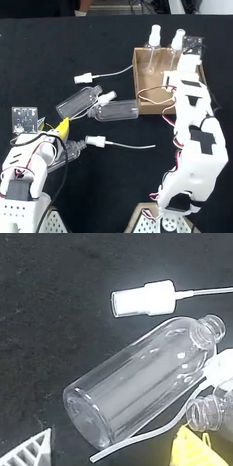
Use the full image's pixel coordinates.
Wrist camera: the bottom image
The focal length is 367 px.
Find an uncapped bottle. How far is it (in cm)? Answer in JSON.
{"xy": [142, 381], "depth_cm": 19.4}
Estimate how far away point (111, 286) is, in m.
0.279
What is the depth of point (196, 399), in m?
0.204
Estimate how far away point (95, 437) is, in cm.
19.5
